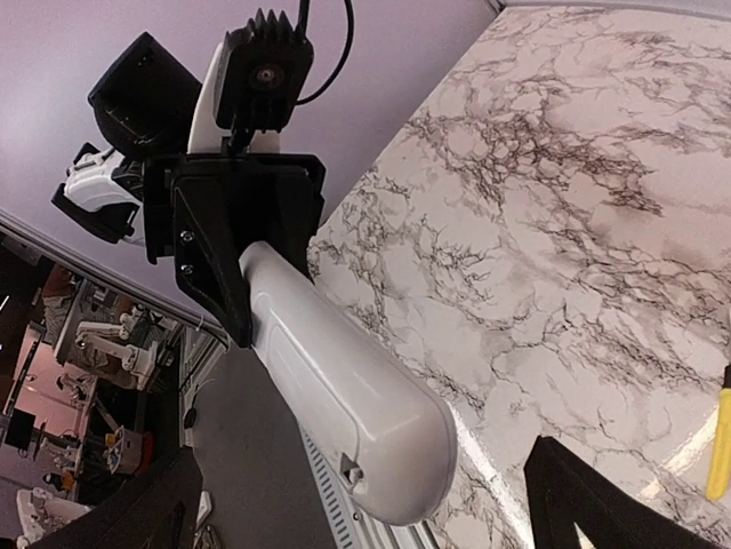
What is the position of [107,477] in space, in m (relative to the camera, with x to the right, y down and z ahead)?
(-1.917, 1.585, 2.334)

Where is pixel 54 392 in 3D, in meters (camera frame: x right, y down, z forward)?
(-2.871, 1.150, 2.857)

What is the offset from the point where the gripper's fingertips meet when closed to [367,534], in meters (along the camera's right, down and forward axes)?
(0.010, 0.250, 0.290)

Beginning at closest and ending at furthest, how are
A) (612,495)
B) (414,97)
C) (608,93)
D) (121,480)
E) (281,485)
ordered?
1. (612,495)
2. (608,93)
3. (281,485)
4. (414,97)
5. (121,480)

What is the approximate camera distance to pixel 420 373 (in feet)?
1.474

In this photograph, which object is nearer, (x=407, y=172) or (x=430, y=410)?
(x=430, y=410)

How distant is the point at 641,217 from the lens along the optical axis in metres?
0.317

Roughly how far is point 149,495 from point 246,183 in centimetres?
15.8

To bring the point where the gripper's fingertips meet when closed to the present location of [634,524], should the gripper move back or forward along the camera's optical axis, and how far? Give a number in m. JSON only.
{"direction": "back", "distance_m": 0.044}

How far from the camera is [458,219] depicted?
519mm

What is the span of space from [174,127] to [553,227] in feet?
1.246

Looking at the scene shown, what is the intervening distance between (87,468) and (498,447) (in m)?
3.223

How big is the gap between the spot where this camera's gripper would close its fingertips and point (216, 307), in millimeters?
107

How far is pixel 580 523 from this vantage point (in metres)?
0.065

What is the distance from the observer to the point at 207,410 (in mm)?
839

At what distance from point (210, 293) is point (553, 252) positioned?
34.8cm

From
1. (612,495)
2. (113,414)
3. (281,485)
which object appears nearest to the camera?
(612,495)

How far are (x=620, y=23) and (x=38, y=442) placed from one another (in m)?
3.841

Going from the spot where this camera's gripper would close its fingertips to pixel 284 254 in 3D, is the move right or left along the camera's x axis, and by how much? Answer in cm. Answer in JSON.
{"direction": "left", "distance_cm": 3.5}

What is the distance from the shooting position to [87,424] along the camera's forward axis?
2.691 metres

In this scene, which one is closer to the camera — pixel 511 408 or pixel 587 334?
pixel 587 334

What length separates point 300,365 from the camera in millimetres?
113

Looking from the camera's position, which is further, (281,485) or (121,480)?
(121,480)

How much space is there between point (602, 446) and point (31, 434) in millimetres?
3627

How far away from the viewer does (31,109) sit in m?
0.543

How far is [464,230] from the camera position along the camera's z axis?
50.0cm

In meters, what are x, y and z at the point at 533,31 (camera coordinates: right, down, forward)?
(0.319, -0.430, 0.569)
